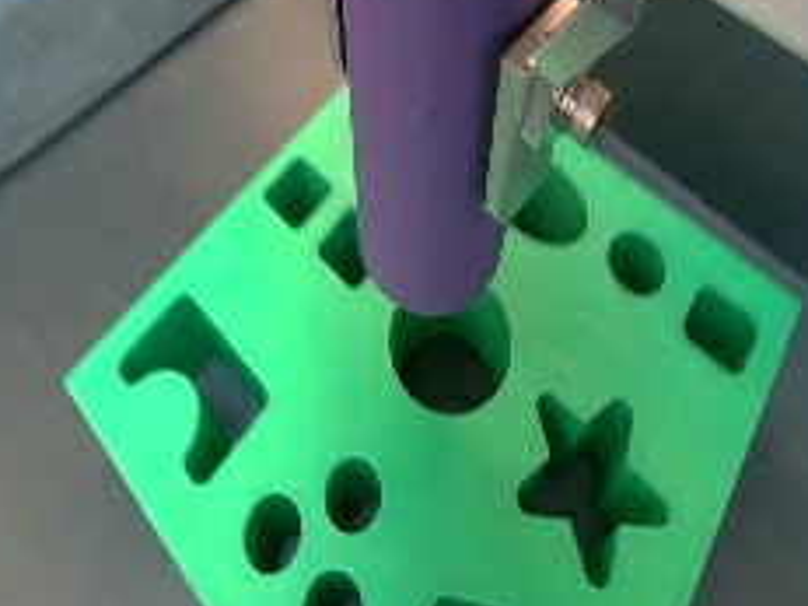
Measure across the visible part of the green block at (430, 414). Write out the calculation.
Physical span ≈ 24.9 cm
Edges: (137, 302), (718, 525)
Apparent span = sqrt((718 - 137)^2 + (525 - 302)^2) = 622 px
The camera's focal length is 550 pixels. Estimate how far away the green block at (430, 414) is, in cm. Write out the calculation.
Depth = focal length * physical span / apparent span = 550 * 24.9 / 622 = 22.0 cm
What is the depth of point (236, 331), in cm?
24.0
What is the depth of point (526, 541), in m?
0.199
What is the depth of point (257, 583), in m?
0.195
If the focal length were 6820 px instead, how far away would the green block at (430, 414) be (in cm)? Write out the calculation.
Depth = focal length * physical span / apparent span = 6820 * 24.9 / 622 = 273.0 cm
